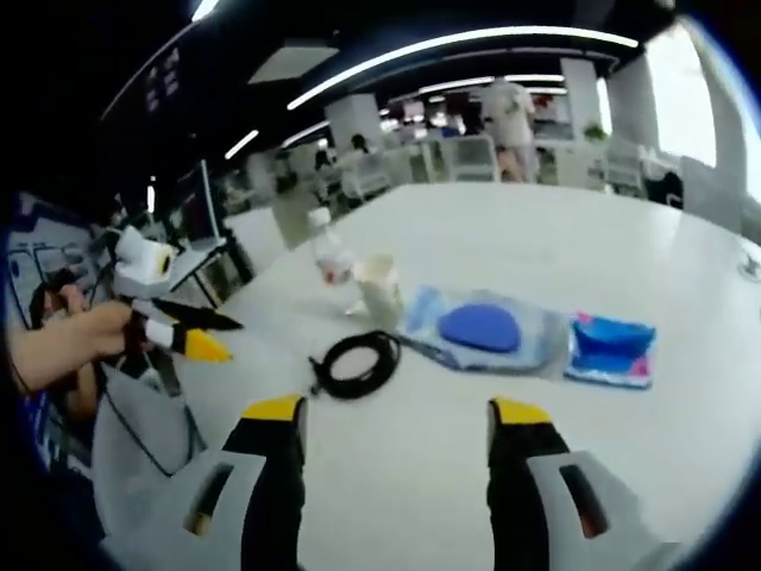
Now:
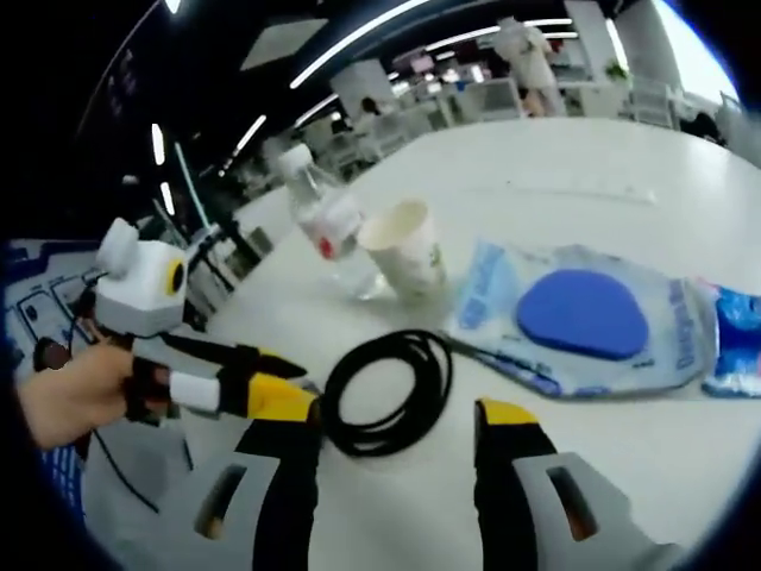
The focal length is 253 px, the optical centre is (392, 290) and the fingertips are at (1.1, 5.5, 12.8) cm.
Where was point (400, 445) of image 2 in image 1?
[367, 389]
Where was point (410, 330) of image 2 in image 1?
[376, 331]
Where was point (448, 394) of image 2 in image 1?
[396, 365]
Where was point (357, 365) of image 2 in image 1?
[342, 349]
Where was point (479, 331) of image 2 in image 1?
[417, 333]
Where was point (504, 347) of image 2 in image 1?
[430, 342]
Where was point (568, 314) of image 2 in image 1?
[469, 327]
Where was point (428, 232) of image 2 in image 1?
[393, 275]
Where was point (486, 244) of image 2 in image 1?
[427, 287]
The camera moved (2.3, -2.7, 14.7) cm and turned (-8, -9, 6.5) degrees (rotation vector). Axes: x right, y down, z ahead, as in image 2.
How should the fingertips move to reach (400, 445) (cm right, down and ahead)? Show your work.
Match in image 1: (367, 389)
Lens distortion: too large to triangulate
Depth ≈ 14.4 cm
Right of the camera ≈ 0.5 cm
Down from the camera ≈ 10.3 cm
Offset = (right, down, depth) - fingertips = (0.5, 10.3, 14.4) - (1.1, 5.5, 12.8) = (-0.6, 4.8, 1.6) cm
Between the fingers? no
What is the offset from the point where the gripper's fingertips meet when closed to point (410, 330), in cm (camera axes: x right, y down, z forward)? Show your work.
Match in image 1: (376, 331)
Lens distortion: small
Corrected for the turn = (376, 331) rotated by (8, 9, -6.5) degrees = (418, 295)
Shift in y = 295 - 330 = -35 px
Pixels from centre = 295 - 290 = 5 px
Depth = (focal length · move down - pixels from centre · move ahead) / shift = (253 · (-2.7) - 5 · 14.7) / (-35) = (-683.1 - 73.5) / (-35) = -756.6 / (-35) = 21.6 cm
Right of the camera = (x - centre x) · depth / focal length = (410 - 392) · 21.6 / 253 = 1.5 cm
Down from the camera = (y - centre y) · depth / focal length = (330 - 290) · 21.6 / 253 = 3.4 cm
Offset = (right, down, depth) - fingertips = (1.5, 3.4, 21.6) - (1.1, 5.5, 12.8) = (0.4, -2.1, 8.8) cm
Between the fingers? no
